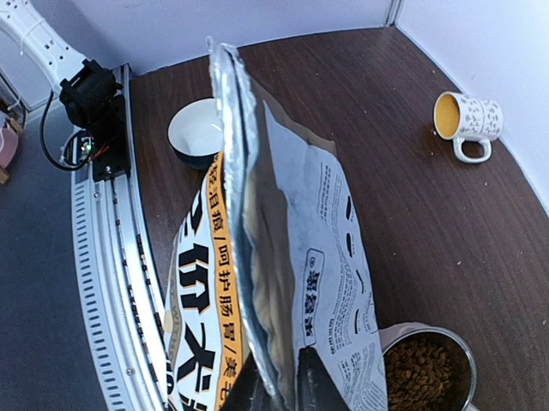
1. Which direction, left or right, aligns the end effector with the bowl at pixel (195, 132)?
Left.
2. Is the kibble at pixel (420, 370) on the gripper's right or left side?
Right.
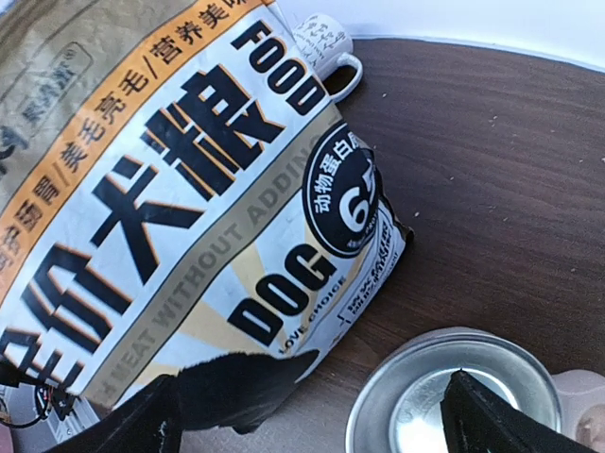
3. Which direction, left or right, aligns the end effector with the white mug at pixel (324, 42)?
Right.
